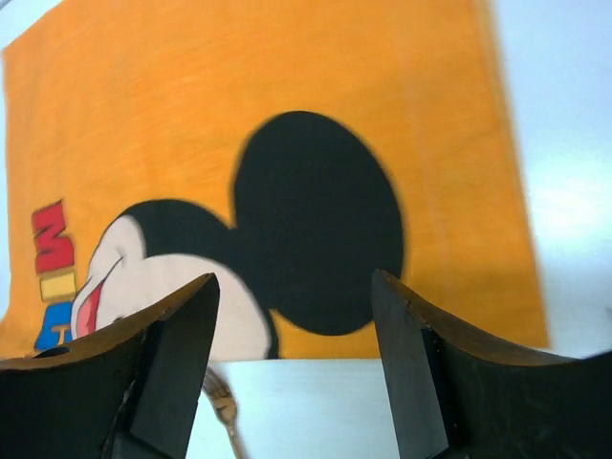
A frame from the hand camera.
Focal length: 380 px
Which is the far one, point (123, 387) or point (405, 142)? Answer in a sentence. Between point (123, 387) and point (405, 142), the object deeper in the scene is point (405, 142).
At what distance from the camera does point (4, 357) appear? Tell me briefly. The depth at point (4, 357) is 48.8 centimeters.
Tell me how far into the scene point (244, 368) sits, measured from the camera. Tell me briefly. Point (244, 368) is at a depth of 29.5 centimeters.
